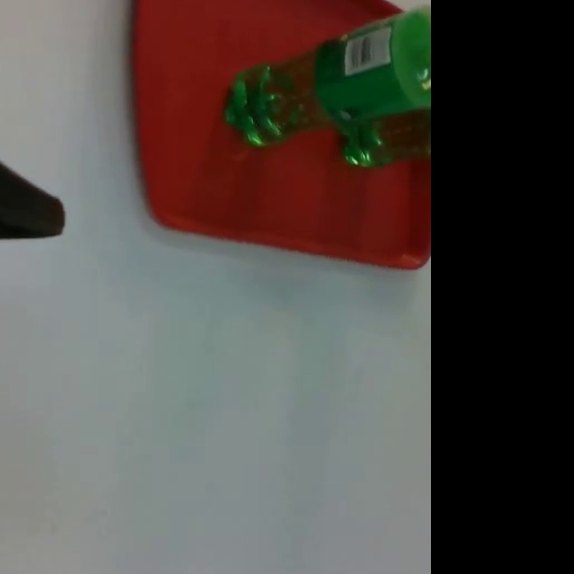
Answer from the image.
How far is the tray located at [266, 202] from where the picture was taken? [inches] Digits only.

21.8

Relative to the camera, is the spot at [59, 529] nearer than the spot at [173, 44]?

yes

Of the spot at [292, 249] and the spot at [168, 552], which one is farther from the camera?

spot at [292, 249]

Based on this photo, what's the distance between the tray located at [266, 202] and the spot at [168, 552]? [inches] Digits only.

10.8

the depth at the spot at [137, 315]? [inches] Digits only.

18.4

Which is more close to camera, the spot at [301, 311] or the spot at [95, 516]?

spot at [95, 516]

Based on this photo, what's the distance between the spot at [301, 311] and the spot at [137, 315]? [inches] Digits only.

6.7

